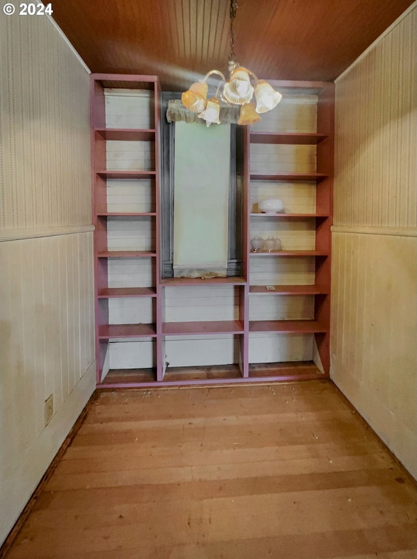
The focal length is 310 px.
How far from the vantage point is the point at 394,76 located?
5.85 feet

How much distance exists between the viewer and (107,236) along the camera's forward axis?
273 centimetres

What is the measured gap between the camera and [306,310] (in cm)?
293

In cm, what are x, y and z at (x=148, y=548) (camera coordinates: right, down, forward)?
(-25, 111, 128)

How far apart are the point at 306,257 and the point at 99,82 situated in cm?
227

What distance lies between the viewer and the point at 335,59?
2160 millimetres

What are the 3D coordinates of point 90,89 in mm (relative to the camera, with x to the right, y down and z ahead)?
(-893, -1435, 2342)

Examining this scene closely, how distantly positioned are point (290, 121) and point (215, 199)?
0.99 m

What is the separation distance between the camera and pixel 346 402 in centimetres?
232

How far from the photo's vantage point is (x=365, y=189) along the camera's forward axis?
2088 millimetres

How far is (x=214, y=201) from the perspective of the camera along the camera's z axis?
8.66 ft

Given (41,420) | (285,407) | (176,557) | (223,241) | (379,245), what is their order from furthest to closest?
(223,241)
(285,407)
(379,245)
(41,420)
(176,557)

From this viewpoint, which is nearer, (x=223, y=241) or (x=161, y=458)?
(x=161, y=458)

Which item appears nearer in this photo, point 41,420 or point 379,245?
point 41,420

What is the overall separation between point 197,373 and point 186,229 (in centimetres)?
127

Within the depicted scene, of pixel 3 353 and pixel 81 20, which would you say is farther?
pixel 81 20

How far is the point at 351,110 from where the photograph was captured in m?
2.25

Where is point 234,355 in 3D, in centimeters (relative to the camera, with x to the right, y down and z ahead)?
(25, 72, 292)

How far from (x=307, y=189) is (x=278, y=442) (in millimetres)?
2101

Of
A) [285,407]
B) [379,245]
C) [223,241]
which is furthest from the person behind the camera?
[223,241]

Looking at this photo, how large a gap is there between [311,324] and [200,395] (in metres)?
1.15

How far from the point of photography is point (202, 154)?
261 centimetres

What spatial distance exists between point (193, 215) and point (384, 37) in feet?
5.53
